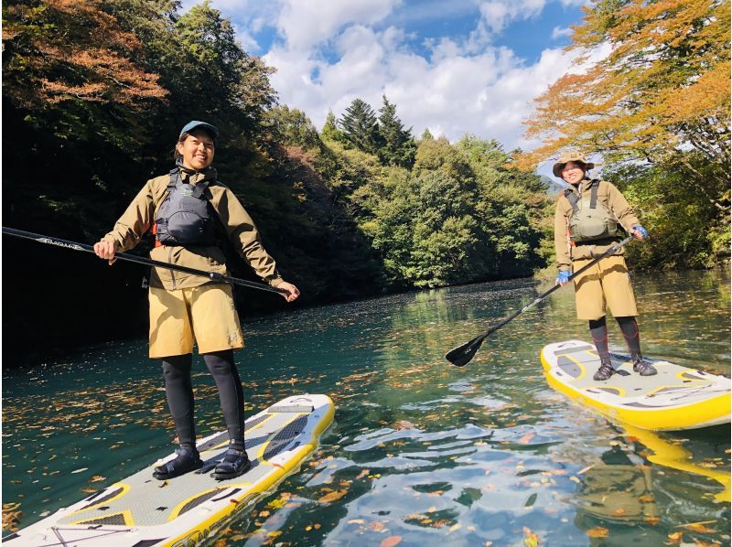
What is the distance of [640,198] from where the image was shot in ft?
71.5

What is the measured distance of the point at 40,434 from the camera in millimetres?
5102

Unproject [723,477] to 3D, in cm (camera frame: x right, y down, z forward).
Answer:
(188, 107, 262)

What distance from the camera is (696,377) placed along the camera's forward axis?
4000mm

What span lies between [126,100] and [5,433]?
12.7 m

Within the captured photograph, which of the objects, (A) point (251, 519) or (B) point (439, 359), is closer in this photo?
(A) point (251, 519)

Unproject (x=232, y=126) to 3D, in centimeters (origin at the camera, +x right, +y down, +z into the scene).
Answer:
(-640, -706, 2398)

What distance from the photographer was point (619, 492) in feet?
8.44

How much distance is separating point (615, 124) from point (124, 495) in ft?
54.5

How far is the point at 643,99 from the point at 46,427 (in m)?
16.9

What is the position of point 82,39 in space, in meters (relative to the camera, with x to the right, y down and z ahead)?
(-8.32, -6.87, 14.64)

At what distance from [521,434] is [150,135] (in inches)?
796

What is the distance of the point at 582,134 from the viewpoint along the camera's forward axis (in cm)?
1695

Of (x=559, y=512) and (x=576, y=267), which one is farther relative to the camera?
(x=576, y=267)

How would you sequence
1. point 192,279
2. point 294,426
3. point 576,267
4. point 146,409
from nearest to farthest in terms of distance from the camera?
point 192,279
point 294,426
point 576,267
point 146,409

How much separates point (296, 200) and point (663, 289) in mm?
21304

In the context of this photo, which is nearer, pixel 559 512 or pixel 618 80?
pixel 559 512

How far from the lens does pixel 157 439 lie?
4.44 m

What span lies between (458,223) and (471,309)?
27.3 meters

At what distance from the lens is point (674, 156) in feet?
58.6

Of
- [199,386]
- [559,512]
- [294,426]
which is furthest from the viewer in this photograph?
[199,386]

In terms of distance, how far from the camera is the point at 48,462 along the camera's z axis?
4.10 meters

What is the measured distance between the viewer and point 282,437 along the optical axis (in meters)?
3.84
